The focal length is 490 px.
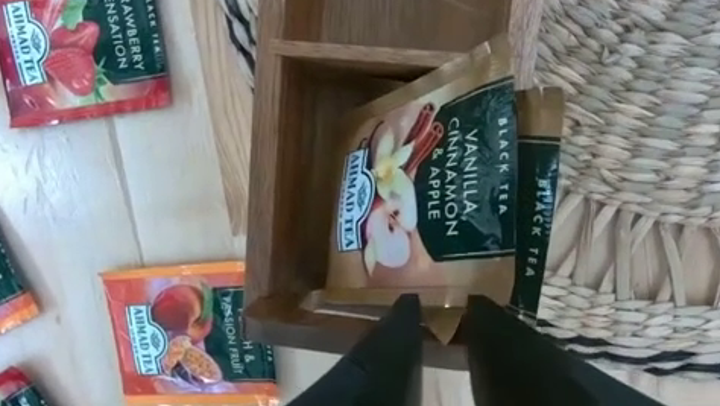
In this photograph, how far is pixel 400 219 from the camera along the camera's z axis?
0.133m

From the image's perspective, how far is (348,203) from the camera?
0.154m

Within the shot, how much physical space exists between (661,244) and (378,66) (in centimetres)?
12.4

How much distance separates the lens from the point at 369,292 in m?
0.141

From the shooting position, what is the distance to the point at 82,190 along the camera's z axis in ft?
0.735

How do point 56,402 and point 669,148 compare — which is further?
point 56,402

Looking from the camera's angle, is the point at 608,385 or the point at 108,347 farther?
the point at 108,347

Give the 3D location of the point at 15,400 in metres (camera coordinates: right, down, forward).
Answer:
(-0.163, 0.094, 0.241)

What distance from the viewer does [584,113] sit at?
0.175 metres

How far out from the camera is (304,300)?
0.505 feet

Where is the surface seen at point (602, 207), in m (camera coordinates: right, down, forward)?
(0.091, 0.002, 0.178)

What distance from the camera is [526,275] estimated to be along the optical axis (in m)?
0.113

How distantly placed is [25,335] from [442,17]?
234 millimetres

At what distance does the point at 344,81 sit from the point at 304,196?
0.040 m

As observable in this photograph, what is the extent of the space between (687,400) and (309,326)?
157mm

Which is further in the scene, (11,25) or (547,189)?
(11,25)

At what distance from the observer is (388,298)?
13.5cm

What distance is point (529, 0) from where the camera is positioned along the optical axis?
130 mm

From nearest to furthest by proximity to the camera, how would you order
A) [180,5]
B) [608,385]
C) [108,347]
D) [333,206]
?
[608,385] < [333,206] < [180,5] < [108,347]

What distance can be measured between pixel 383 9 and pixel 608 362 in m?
0.158

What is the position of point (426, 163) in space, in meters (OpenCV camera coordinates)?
(0.018, -0.010, 0.131)

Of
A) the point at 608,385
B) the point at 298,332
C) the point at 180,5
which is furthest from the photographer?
the point at 180,5

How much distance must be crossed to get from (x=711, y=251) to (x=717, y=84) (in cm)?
6.0
